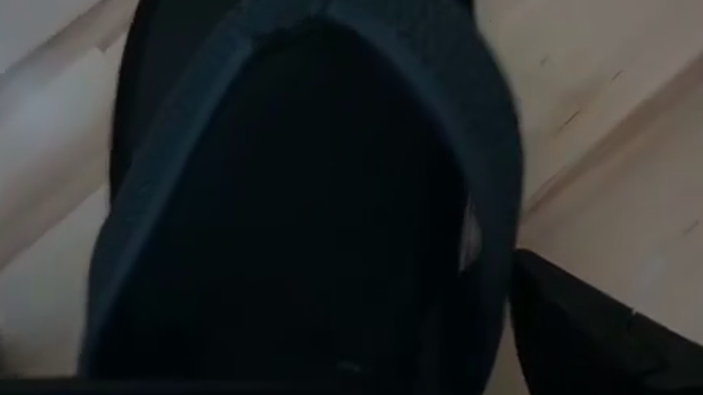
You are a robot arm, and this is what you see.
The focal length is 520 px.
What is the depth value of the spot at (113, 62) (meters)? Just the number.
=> 0.185
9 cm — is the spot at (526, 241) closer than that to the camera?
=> No
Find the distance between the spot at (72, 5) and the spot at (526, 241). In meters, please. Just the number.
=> 0.177
